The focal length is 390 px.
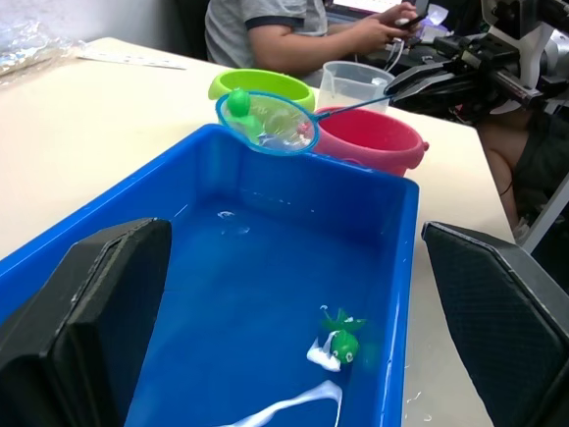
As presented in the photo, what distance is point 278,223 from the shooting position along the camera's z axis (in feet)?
1.094

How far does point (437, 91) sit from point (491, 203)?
16.2 cm

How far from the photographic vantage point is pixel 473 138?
57.7 cm

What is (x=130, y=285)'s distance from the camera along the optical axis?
6.9cm

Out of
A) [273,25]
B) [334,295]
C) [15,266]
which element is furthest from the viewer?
[273,25]

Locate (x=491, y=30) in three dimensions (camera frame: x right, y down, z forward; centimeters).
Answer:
(16.3, -14.4, 29.8)

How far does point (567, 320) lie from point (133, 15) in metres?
0.966

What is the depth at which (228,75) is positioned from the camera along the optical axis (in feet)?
1.498

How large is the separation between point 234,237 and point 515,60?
0.256 meters

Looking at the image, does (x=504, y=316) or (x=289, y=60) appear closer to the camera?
(x=504, y=316)

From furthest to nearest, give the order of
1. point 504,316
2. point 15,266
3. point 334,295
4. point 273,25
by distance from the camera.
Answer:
point 273,25, point 334,295, point 15,266, point 504,316

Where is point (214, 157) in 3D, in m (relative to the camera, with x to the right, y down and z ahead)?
(-0.058, -0.046, 0.318)

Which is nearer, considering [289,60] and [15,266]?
[15,266]

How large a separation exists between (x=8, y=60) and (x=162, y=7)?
0.467m

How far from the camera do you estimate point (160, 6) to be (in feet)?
2.919

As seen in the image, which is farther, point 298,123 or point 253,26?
point 253,26

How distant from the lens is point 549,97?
0.312 m

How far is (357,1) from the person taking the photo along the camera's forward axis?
1267mm

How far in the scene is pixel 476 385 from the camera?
74mm

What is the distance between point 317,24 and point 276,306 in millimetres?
857

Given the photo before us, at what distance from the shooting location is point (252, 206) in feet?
1.103

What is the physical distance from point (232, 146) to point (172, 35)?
771mm

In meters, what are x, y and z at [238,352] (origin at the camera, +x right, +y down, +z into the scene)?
(-0.026, 0.079, 0.220)
